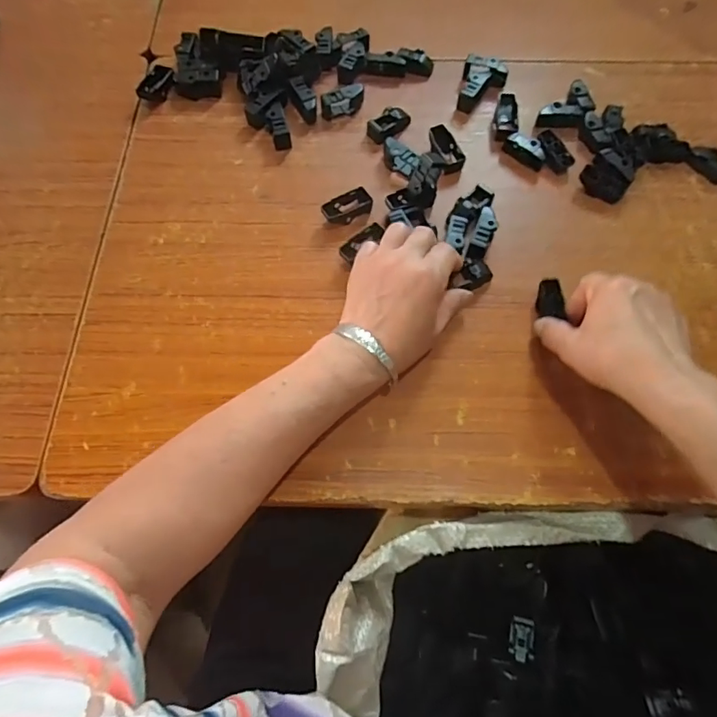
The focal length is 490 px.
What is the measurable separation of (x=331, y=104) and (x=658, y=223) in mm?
355

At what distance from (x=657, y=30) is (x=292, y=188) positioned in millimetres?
498

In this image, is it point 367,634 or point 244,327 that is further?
point 244,327

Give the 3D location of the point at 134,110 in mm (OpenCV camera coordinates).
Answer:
(-245, -272, 539)

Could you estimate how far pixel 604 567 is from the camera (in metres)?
0.443

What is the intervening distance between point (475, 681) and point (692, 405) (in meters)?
0.264

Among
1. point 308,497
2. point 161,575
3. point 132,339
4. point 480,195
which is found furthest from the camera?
point 480,195

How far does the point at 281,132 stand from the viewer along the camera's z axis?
0.504 m

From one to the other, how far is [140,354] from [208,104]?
0.304m

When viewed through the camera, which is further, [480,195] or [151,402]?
[480,195]

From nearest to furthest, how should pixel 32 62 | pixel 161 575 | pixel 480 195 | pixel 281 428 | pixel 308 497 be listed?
pixel 161 575 < pixel 281 428 < pixel 308 497 < pixel 480 195 < pixel 32 62

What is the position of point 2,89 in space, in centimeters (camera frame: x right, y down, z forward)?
(-39.7, -30.0, 54.8)

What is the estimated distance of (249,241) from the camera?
1.562 feet

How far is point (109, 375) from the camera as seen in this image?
419 mm

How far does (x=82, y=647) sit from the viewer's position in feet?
0.677

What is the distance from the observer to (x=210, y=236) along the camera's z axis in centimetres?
47.9

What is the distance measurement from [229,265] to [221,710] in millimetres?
345

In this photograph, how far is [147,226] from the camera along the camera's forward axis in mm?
480

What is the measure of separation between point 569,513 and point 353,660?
20.5 cm

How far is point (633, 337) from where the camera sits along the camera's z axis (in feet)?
1.107

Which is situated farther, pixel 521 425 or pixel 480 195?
pixel 480 195

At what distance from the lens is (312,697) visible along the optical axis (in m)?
0.317

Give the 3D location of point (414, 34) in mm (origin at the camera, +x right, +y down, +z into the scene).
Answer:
(67, -386, 585)
